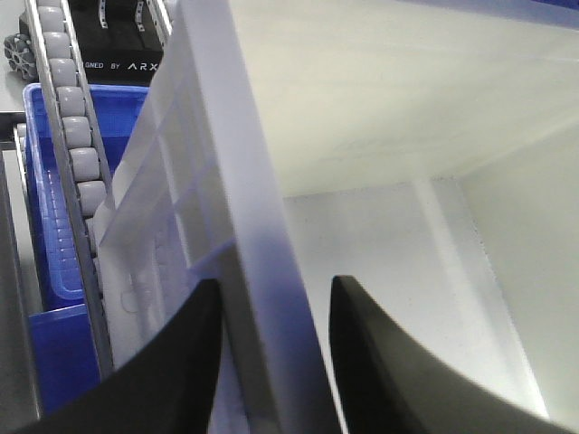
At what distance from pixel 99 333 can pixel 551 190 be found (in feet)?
1.272

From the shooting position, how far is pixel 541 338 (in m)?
0.414

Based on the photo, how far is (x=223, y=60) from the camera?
0.129m

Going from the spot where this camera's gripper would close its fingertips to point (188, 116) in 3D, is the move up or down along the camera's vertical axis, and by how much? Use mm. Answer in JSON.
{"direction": "up", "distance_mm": 56}

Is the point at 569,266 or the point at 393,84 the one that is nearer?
the point at 393,84

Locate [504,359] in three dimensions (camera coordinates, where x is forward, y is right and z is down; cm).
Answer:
(42.3, 21.3, 15.0)

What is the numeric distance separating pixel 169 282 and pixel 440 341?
29.3 cm

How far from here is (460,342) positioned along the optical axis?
1.329ft

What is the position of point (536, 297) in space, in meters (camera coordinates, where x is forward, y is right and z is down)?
(0.407, 0.234, 0.088)

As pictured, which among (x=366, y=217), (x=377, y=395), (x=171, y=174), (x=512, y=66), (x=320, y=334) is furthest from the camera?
(x=366, y=217)

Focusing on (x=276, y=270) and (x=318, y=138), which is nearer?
(x=276, y=270)

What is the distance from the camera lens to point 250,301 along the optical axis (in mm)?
106

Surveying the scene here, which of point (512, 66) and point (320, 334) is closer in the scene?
point (512, 66)

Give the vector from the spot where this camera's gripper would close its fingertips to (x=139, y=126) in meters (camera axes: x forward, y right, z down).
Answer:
(0.069, -0.059, -0.061)

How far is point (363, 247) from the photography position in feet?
1.271

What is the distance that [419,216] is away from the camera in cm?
42.5

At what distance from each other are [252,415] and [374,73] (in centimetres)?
17.5

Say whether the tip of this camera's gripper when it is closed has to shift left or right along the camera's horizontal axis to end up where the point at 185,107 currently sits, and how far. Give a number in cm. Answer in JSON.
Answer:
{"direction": "left", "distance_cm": 2.9}

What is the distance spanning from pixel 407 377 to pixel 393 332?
0.017 m

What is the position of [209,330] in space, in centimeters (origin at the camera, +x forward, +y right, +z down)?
(10.0, -1.5, 2.9)

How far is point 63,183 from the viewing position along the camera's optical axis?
398 millimetres

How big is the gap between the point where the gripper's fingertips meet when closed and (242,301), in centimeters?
1.6

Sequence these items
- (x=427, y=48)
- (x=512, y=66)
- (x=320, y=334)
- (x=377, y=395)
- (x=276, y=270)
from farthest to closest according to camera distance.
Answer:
(x=320, y=334) → (x=512, y=66) → (x=427, y=48) → (x=276, y=270) → (x=377, y=395)

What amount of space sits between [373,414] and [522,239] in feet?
1.325

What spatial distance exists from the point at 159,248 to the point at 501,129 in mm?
305

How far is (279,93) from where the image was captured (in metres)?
0.222

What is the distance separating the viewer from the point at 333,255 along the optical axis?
14.88 inches
